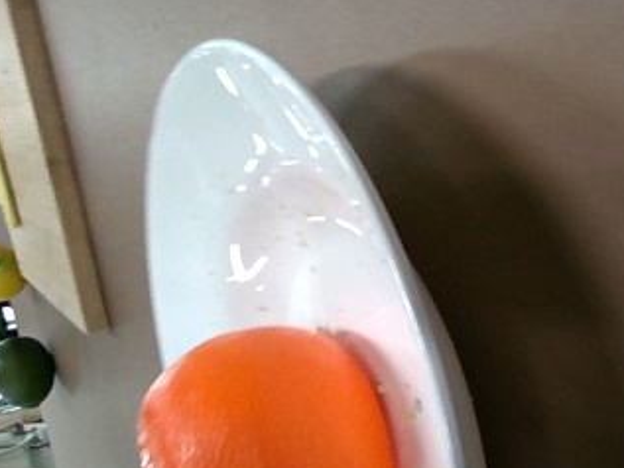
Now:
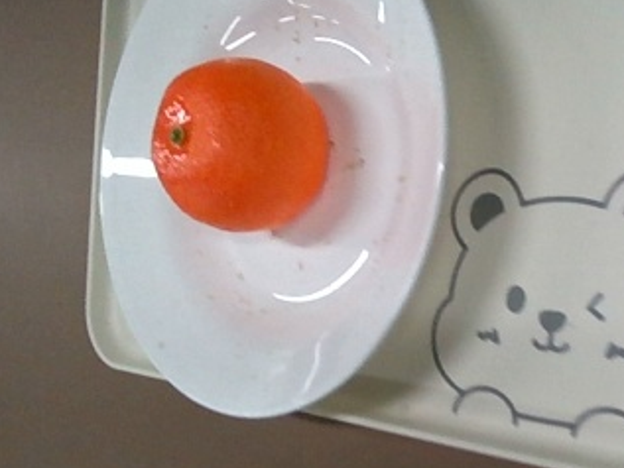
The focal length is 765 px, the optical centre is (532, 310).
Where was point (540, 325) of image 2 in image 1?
out of view
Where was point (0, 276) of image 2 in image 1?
out of view
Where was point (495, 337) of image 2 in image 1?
out of view
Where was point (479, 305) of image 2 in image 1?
out of view
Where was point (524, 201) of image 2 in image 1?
out of view
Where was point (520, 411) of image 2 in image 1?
out of view
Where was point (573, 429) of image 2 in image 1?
out of view
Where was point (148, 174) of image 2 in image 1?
out of view
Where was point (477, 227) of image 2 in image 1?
out of view
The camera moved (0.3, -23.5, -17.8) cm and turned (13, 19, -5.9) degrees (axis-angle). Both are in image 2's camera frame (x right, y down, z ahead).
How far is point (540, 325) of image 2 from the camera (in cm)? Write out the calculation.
Match in image 1: out of view, so can't triangulate
Estimated depth ≈ 29.4 cm
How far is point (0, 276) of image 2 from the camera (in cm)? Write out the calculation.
Match in image 1: out of view, so can't triangulate
Estimated depth ≈ 52.4 cm
